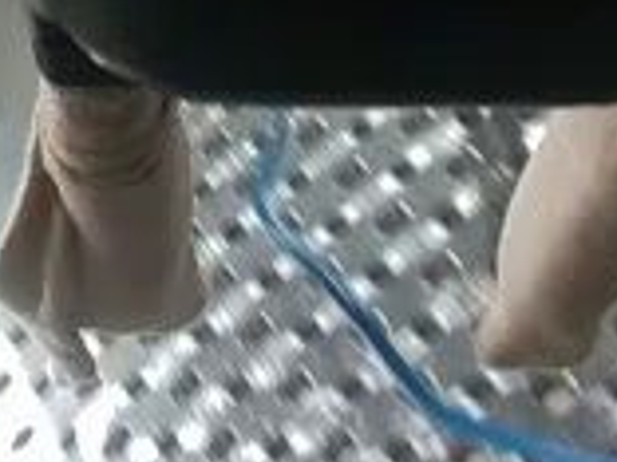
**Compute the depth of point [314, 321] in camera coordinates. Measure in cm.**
Estimated at 26.2 centimetres.

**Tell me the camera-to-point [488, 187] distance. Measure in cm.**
Point [488, 187] sits about 26.1 centimetres away.

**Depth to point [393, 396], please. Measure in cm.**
Maybe 24.2 centimetres.

